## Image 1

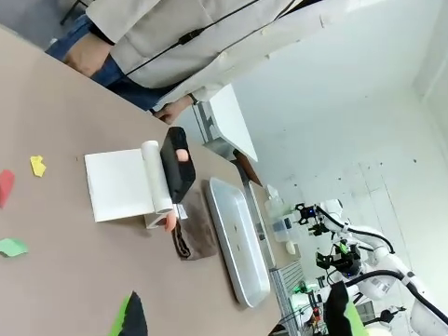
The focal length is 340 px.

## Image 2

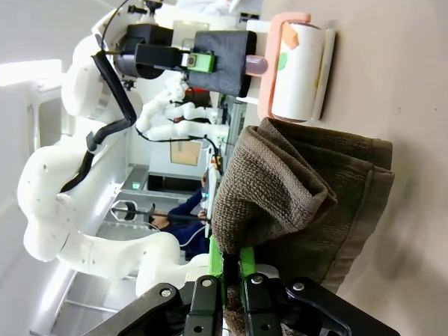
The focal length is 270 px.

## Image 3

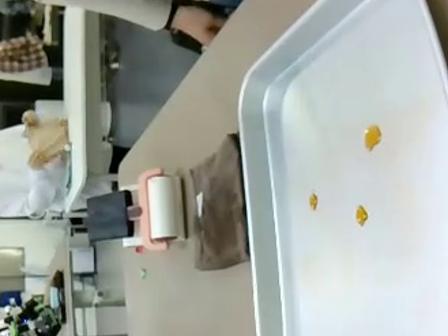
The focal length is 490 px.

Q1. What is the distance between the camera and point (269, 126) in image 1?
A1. 4.16 m

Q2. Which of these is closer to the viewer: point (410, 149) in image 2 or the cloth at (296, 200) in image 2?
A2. The cloth at (296, 200) in image 2

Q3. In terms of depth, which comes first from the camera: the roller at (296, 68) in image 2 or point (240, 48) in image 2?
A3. The roller at (296, 68) in image 2

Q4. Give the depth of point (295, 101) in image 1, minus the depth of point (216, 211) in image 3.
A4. 3.01 m

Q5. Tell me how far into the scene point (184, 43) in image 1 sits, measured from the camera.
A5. 0.71 m

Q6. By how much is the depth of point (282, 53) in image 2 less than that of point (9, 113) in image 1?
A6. 0.08 m

